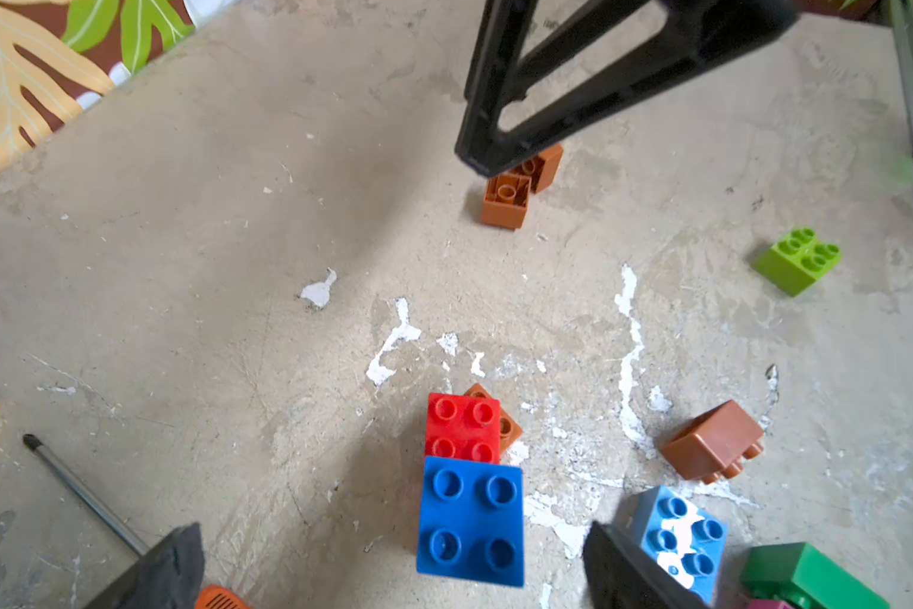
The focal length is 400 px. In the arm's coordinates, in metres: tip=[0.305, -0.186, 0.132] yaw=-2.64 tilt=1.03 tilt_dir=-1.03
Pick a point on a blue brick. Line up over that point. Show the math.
Blue brick: at (471, 533)
Where the gripper would land: (412, 570)
Gap right in the image ≈ 0.020 m
Gap up in the image ≈ 0.006 m
Image right, in the arm's axes = (cos(yaw), sin(yaw)) = (cos(-2.64), sin(-2.64)) = (-0.877, -0.481)
Image up, in the arm's axes = (-sin(yaw), cos(yaw)) = (0.481, -0.877)
Move = gap right * image right + gap up * image up = 0.020 * (-0.877, -0.481) + 0.006 * (0.481, -0.877) = (-0.015, -0.015) m
Goal = tip + move = (0.305, -0.186) + (-0.015, -0.015) = (0.290, -0.201) m
Length of the move = sqrt((-0.015)^2 + (-0.015)^2) = 0.021 m
Lined up already (within 0.02 m)? 0.021 >= 0.02, so no
